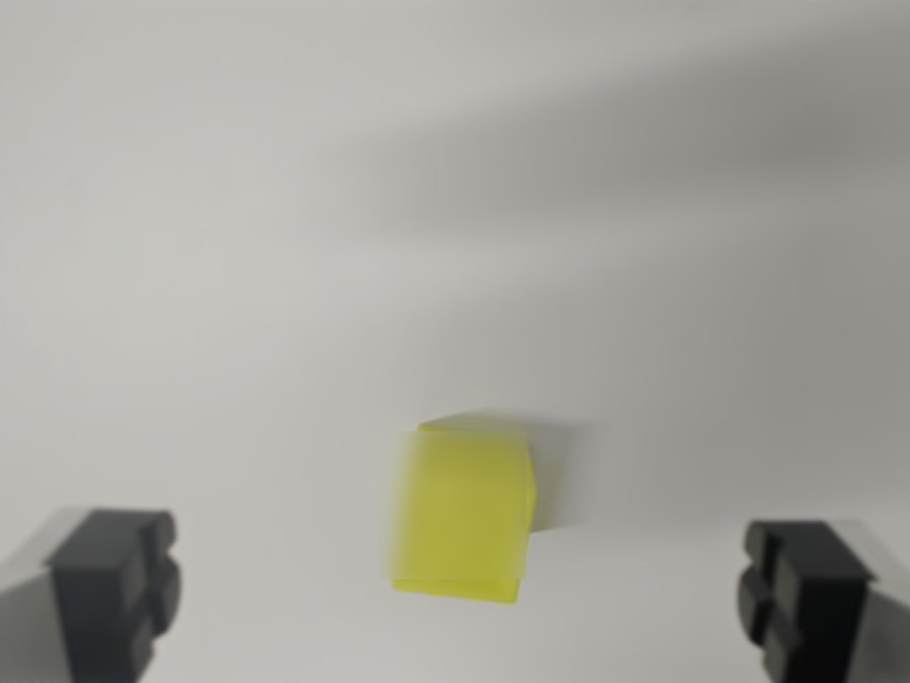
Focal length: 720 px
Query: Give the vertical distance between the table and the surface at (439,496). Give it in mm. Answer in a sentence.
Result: Relative to the table, the height of the surface at (439,496) is 55 millimeters.
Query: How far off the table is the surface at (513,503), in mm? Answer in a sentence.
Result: The surface at (513,503) is 51 millimeters above the table.
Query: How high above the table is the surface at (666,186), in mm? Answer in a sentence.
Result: The surface at (666,186) is 0 millimeters above the table.
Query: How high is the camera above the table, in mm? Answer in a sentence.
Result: The lens's height over the table is 323 millimeters.
